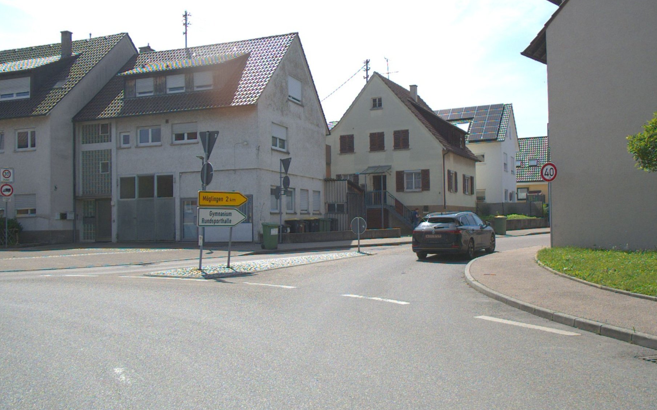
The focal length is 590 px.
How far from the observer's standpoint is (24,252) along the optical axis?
989 inches

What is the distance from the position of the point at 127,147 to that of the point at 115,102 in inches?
111

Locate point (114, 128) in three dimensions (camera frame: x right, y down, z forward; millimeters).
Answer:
(-11080, -3774, 30479)

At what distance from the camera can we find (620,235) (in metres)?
17.8

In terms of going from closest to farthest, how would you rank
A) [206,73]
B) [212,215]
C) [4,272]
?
[212,215] → [4,272] → [206,73]

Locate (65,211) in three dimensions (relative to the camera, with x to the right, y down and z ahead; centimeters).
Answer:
(-1347, 32, 3019)

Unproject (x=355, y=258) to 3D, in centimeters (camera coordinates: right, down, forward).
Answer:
(90, 169, 1941)

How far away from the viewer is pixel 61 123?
98.8 ft

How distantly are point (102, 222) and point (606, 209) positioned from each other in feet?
84.4

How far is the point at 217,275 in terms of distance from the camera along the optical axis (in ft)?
48.1

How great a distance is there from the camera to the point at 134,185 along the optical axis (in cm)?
3173

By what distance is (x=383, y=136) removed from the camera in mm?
39856

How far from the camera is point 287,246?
25.9m

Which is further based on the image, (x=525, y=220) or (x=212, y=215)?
(x=525, y=220)

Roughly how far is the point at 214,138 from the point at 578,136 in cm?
1675

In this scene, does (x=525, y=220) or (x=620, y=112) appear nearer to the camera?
(x=620, y=112)

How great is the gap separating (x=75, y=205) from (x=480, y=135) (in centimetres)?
3188

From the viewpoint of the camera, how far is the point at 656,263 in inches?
496

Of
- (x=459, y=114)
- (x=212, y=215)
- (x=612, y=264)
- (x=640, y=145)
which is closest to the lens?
(x=640, y=145)

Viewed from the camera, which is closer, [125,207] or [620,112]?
[620,112]

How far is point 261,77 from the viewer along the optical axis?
2932 cm

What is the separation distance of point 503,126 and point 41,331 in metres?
46.0

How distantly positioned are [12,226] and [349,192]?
59.9 feet
